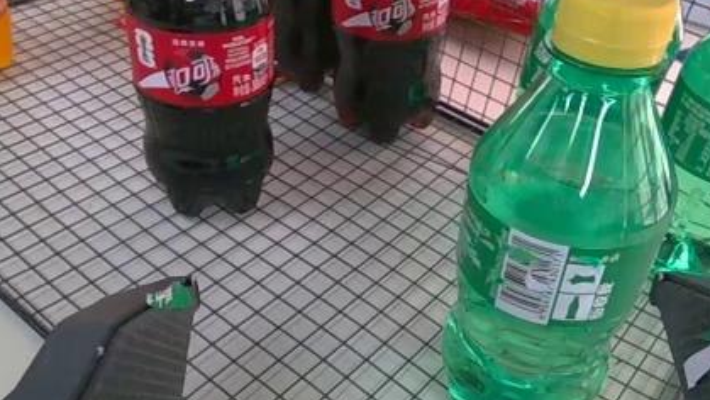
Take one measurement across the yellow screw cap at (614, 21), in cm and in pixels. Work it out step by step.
Real size ≈ 2.9 cm
Edge pixels: (555, 11), (672, 31)
Size in the image = √((672 − 555)² + (31 − 11)²) = 119 px
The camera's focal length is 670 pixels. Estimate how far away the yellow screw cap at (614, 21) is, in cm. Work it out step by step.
Depth = focal length × real size / size in the image = 670 × 2.9 / 119 = 16.3 cm
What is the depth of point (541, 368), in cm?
23.0
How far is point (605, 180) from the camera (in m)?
0.181
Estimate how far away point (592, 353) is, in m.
0.229
